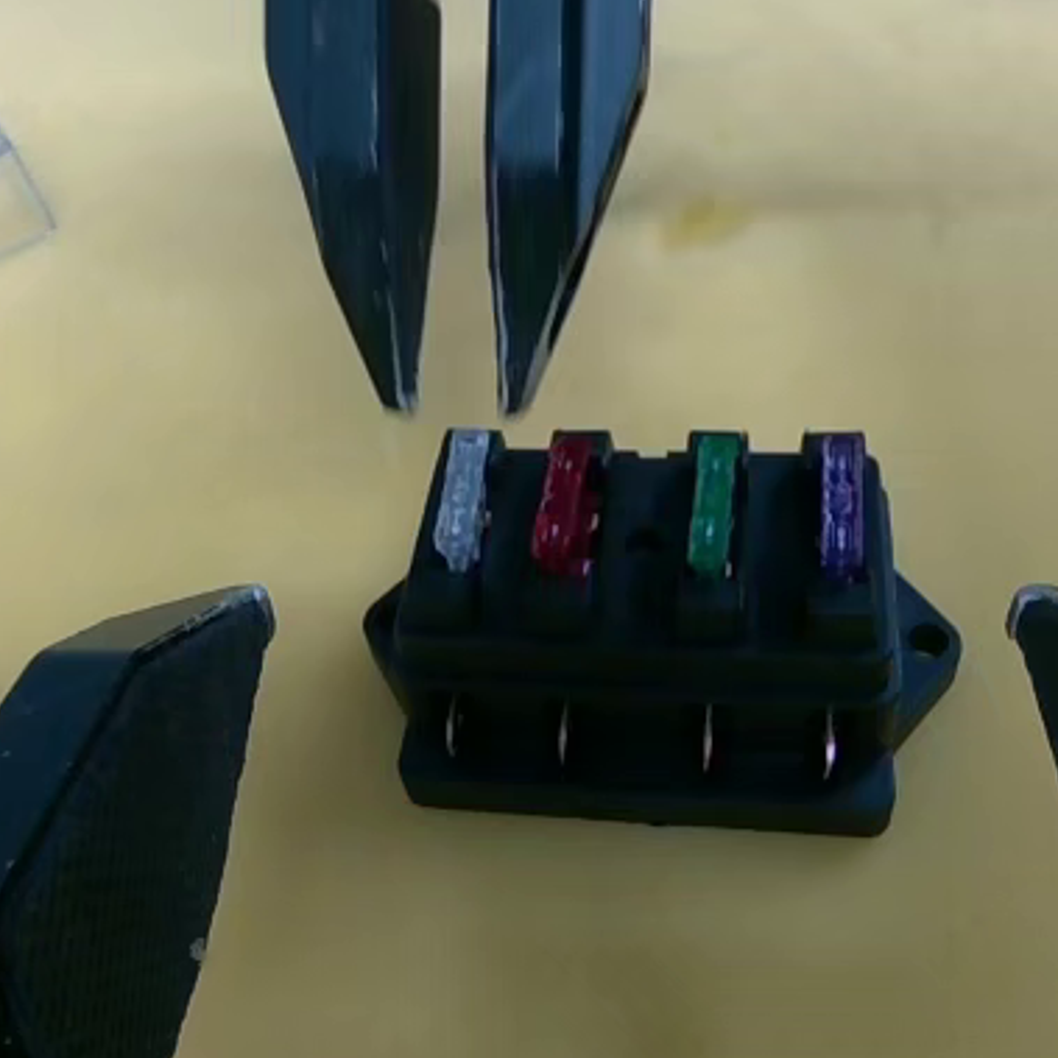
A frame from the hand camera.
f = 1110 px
To push the green fuse seen at x=718, y=450 off the nearer of the photo's left and right edges, which side of it do I poke, right or left? Format: JSON
=> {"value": "left"}
Which side of the purple fuse seen at x=844, y=450 do I nudge, right or left, so it ends up farther from the middle of the image? Format: JSON
=> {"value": "left"}
In Hebrew reading order, which of the pale grey translucent fuse seen at x=459, y=534 or the green fuse seen at x=718, y=450 would be read first? Format: JSON
=> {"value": "the green fuse"}
If a cloth is pulled across the picture starting from the left edge, which gets covered first: the pale grey translucent fuse seen at x=459, y=534 or the purple fuse seen at x=844, y=450? Format: JSON
=> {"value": "the pale grey translucent fuse"}
